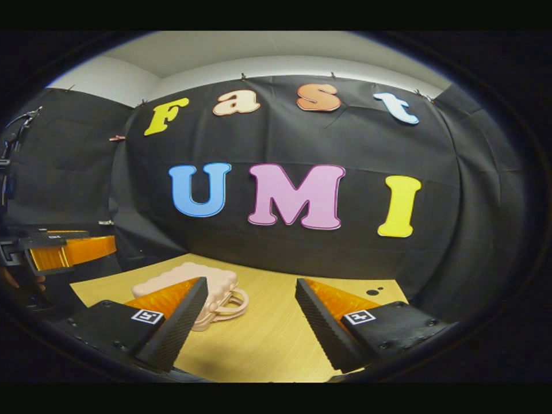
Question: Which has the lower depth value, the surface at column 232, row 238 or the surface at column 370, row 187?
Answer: the surface at column 370, row 187

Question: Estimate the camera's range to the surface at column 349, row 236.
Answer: 635 millimetres

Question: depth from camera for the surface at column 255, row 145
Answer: 648 millimetres

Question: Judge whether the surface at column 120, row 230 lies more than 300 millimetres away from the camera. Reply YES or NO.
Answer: YES

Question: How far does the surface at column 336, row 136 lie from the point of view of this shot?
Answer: 574 millimetres

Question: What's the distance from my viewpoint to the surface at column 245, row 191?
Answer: 689 millimetres

